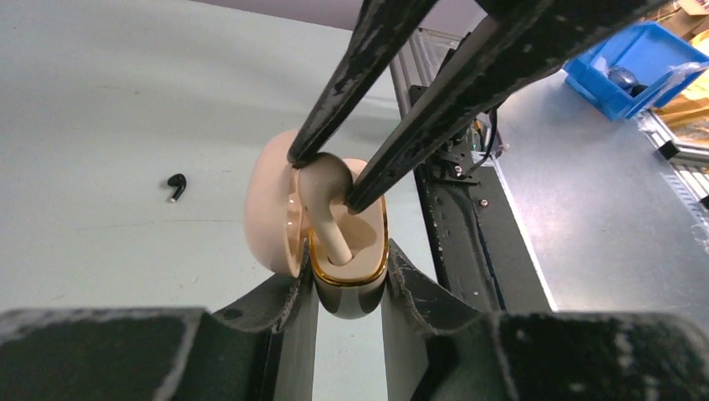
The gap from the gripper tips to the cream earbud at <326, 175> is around 2.5 in.
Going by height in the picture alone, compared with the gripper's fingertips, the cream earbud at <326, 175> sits higher.
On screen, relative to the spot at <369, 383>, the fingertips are higher.
